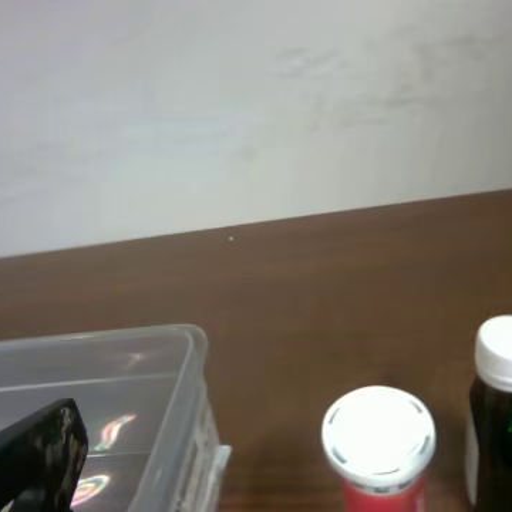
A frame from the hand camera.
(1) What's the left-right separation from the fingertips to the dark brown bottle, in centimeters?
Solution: 9.0 right
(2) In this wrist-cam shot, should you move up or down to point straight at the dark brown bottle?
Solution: down
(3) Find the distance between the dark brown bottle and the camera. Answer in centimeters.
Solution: 20.6
